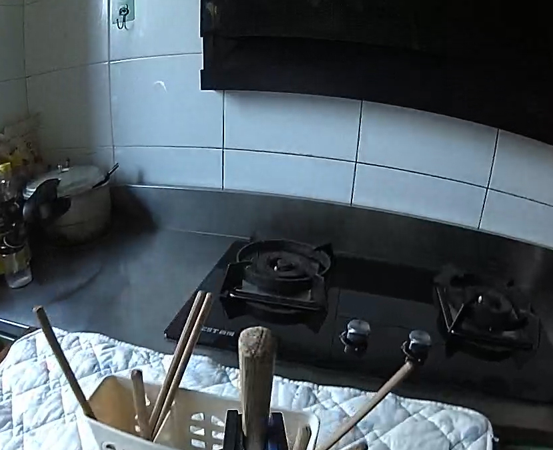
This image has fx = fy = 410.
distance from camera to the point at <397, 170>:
38 inches.
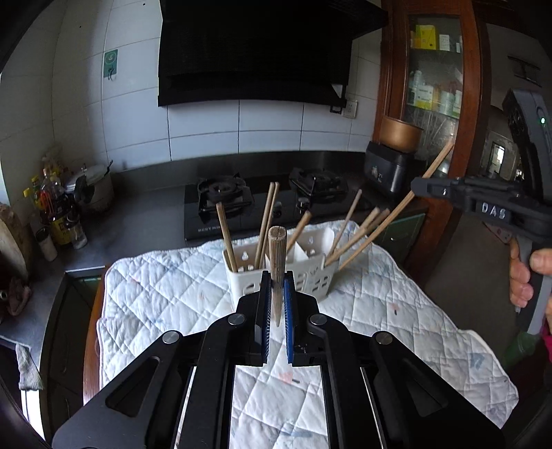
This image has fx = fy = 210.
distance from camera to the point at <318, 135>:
43 inches.
